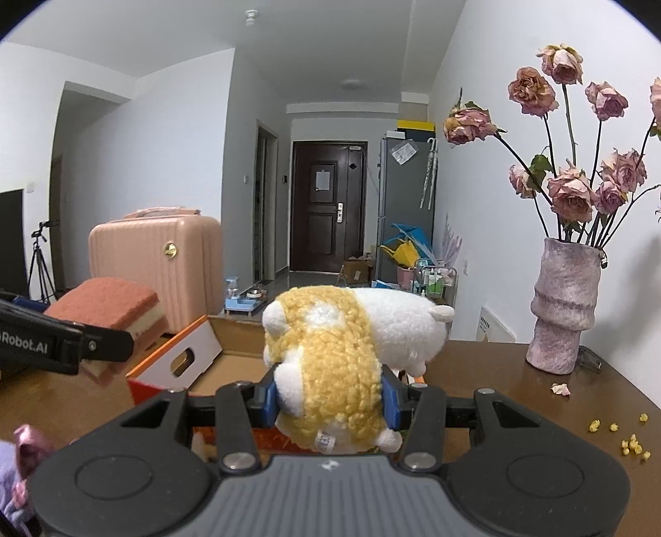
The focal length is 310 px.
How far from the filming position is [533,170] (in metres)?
0.36

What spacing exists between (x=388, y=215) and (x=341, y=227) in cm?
188.4

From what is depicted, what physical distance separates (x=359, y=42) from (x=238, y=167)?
5.796ft

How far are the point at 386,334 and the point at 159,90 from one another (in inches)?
143.73

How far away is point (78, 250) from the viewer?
9.753 feet

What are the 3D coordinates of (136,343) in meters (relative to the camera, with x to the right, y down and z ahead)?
(-0.122, 0.028, 0.164)

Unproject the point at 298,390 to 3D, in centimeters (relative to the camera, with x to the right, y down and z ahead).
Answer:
(-1.2, 3.5, 11.2)

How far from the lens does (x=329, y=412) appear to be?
0.11m

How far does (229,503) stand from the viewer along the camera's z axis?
42 millimetres

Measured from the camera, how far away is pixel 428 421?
7.3cm

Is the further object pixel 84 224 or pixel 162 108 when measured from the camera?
pixel 84 224

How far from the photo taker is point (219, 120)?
2.39 m

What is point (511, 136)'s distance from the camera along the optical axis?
102.3 centimetres

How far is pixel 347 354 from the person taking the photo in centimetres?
12.7

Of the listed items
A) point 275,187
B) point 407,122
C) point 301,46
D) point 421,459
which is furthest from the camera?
point 275,187

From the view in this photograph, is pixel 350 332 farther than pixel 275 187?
No

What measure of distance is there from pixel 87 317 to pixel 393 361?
19.2 centimetres

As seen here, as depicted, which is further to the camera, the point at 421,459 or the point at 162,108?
the point at 162,108

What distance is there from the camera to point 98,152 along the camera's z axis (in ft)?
8.52

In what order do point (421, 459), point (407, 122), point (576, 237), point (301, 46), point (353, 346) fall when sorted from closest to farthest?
1. point (421, 459)
2. point (353, 346)
3. point (576, 237)
4. point (301, 46)
5. point (407, 122)

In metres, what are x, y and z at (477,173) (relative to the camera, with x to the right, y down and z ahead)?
(0.844, -0.722, 1.527)

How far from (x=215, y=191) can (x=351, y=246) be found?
2601mm

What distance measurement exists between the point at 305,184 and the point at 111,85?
3.26 metres
